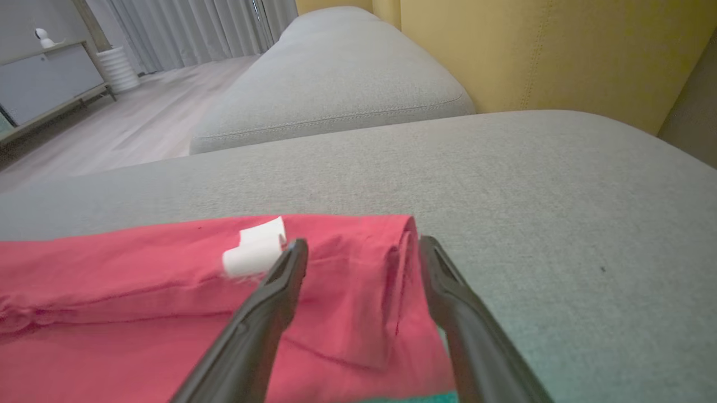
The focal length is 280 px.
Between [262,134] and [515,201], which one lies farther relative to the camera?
[262,134]

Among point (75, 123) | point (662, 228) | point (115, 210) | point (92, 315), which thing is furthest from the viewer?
point (75, 123)

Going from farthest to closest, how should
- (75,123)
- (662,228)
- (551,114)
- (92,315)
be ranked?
(75,123) > (551,114) > (662,228) > (92,315)

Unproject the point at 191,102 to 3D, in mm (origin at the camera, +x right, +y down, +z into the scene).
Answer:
(-1171, -856, 1903)

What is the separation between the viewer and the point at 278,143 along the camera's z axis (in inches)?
12.73

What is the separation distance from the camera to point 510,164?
0.751ft

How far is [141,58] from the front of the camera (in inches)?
118.22

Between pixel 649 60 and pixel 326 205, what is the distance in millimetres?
539

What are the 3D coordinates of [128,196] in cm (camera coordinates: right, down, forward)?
(-22.2, -2.7, 26.0)

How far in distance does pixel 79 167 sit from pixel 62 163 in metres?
0.208

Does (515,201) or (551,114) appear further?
(551,114)

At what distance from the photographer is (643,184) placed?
0.647 ft

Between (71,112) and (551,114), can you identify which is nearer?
(551,114)

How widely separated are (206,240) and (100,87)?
308.0 cm

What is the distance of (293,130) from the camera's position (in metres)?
0.482

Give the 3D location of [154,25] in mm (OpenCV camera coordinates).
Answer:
(-2179, -2124, 2821)

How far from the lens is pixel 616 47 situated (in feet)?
1.218

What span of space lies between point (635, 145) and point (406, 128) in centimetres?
21.8

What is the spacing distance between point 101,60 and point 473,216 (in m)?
3.423

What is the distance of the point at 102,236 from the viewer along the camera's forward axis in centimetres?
18.1

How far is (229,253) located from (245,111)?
465mm

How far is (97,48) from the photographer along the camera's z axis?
2354mm

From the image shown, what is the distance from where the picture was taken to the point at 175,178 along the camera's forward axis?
0.277 meters
